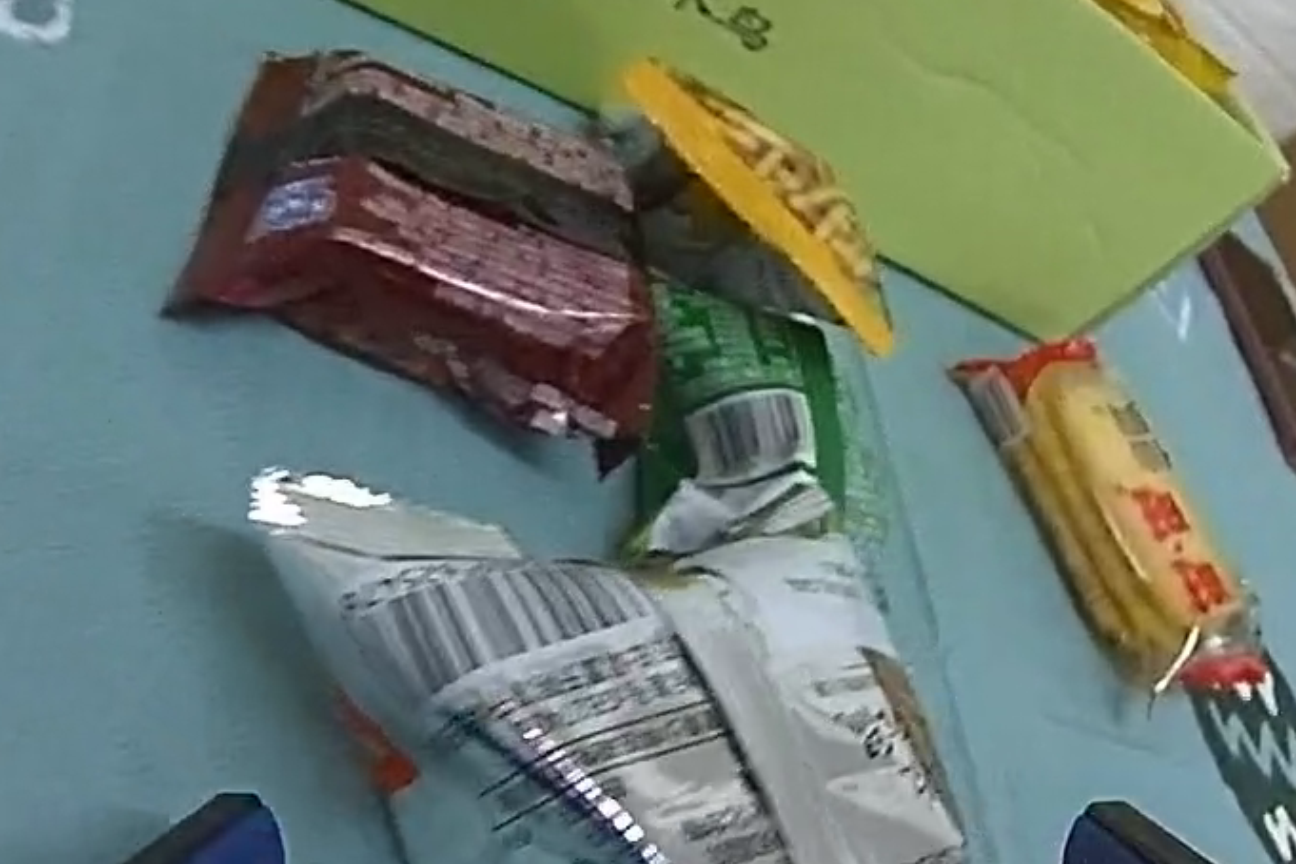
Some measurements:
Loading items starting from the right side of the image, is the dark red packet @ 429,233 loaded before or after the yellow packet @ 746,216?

after

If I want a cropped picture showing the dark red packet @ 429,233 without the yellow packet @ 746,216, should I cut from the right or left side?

right

